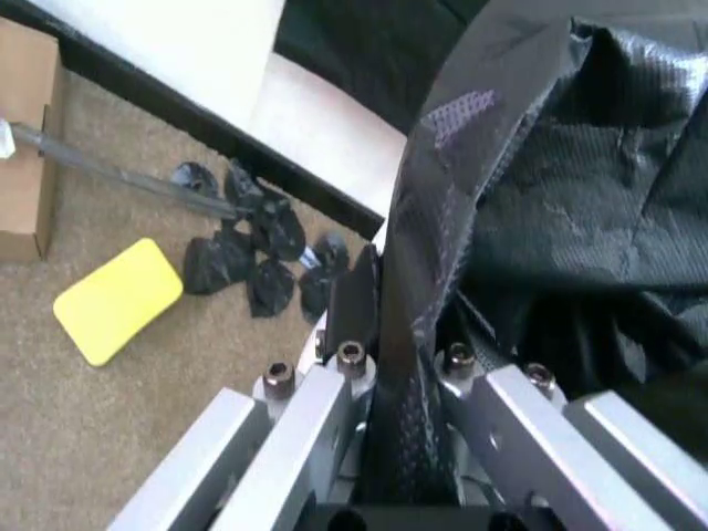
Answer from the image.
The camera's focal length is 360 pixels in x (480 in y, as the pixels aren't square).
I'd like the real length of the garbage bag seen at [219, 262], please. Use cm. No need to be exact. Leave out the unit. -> 10
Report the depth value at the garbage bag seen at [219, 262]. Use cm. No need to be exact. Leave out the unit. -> 50
